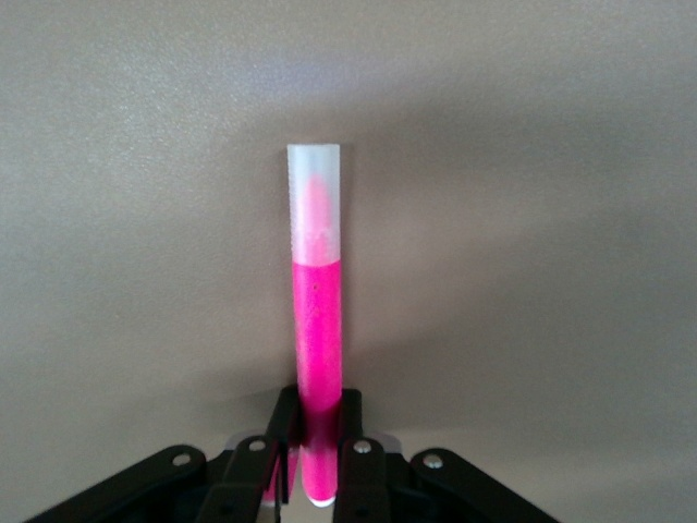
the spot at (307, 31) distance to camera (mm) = 120
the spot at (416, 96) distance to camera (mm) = 125
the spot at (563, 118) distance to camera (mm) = 126
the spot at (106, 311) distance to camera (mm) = 148
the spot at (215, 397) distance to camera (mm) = 158
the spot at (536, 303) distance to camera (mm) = 145
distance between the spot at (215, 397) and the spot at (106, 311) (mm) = 50
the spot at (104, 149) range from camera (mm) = 131
